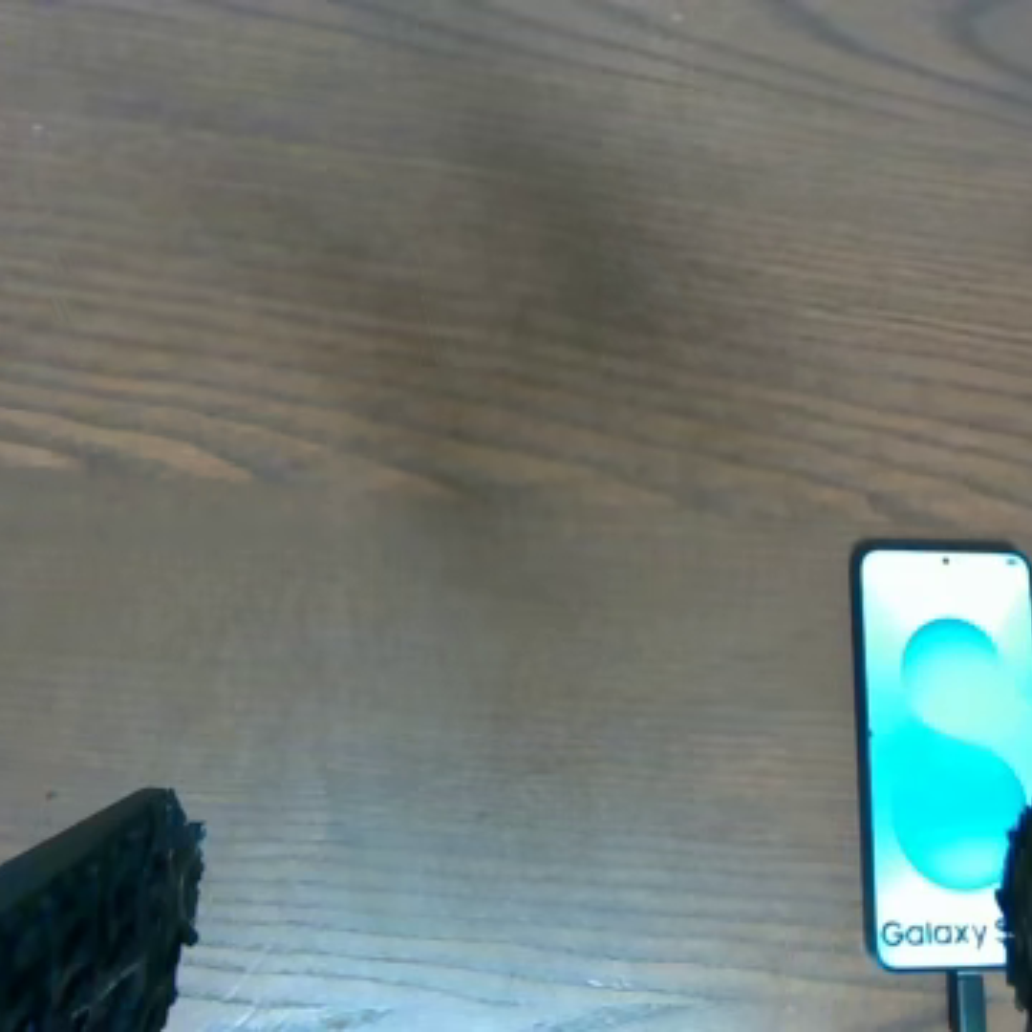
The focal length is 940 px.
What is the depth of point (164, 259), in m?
0.354
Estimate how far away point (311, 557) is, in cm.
33.9
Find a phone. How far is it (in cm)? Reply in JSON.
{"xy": [941, 591], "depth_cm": 36.7}
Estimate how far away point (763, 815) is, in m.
0.346
